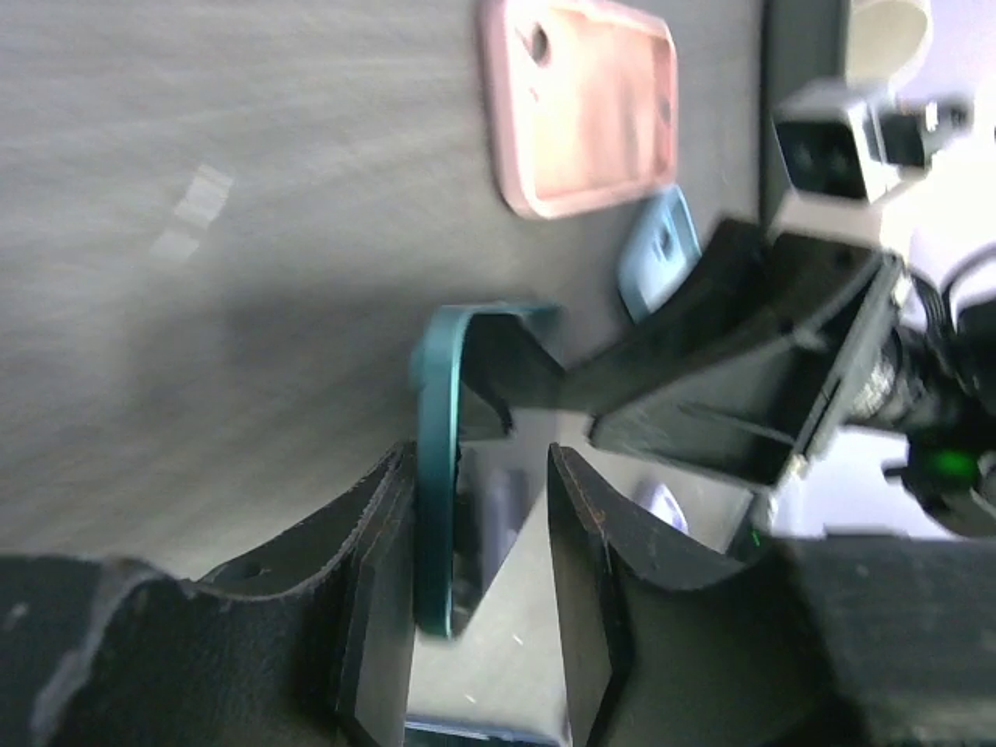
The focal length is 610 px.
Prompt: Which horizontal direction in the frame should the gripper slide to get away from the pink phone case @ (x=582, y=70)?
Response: left

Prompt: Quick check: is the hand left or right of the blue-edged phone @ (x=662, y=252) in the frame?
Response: left

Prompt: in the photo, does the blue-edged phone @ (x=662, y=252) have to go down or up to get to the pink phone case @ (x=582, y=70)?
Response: up

